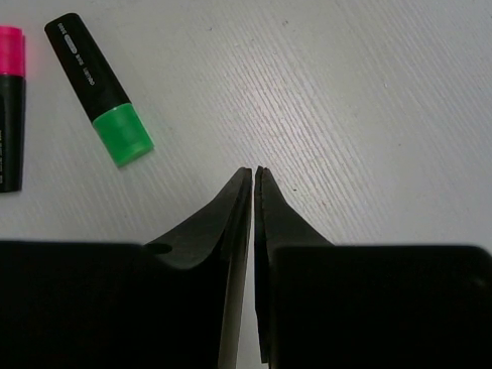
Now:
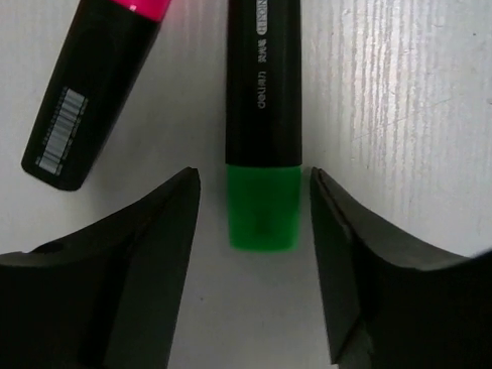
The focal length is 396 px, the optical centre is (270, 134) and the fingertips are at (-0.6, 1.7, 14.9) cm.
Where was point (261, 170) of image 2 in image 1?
[107, 114]
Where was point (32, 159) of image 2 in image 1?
out of view
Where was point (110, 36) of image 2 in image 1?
out of view
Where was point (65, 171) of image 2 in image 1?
[5, 178]
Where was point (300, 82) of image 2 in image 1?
[108, 65]
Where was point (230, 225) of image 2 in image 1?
[110, 154]
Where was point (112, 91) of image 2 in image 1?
[13, 121]
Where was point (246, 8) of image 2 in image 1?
[62, 45]
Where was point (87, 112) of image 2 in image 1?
[3, 137]
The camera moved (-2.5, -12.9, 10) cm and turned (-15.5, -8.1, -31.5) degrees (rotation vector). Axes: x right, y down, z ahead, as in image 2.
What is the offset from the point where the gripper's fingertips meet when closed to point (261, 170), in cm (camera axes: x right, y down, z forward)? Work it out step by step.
Same point in image 1: (107, 114)
Lens distortion: small
Corrected for the turn = (107, 114) rotated by (15.5, 8.1, 31.5) degrees = (221, -61)
Parallax in y = -61 - 170 = -231 px
Pixels from centre = -61 - 134 = -195 px
Depth = (focal length × move down - pixels from centre × move ahead) / parallax = (396 × (-12.9) - (-195) × 10) / (-231) = (-5108.4 - (-1950)) / (-231) = -3158.4 / (-231) = 13.7 cm
Right of the camera = (x - centre x) × depth / focal length = (261 - 270) × 13.7 / 396 = -0.3 cm
Down from the camera = (y - centre y) × depth / focal length = (170 - 134) × 13.7 / 396 = 1.2 cm
From the fingertips = (right, down, depth) - fingertips = (-0.3, 1.2, 13.7) - (-0.6, 1.7, 14.9) = (0.3, -0.5, -1.2) cm
Between the fingers? maybe
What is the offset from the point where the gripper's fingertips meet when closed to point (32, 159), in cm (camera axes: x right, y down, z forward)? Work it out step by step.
Same point in image 1: out of view, so can't triangulate
Depth by eye ≈ 14.5 cm
Right of the camera = (x - centre x) × depth / focal length = (32 - 270) × 14.5 / 396 = -8.7 cm
Down from the camera = (y - centre y) × depth / focal length = (159 - 134) × 14.5 / 396 = 0.9 cm
From the fingertips = (right, down, depth) - fingertips = (-8.7, 0.9, 14.5) - (-0.6, 1.7, 14.9) = (-8.1, -0.8, -0.4) cm
Between the fingers? no
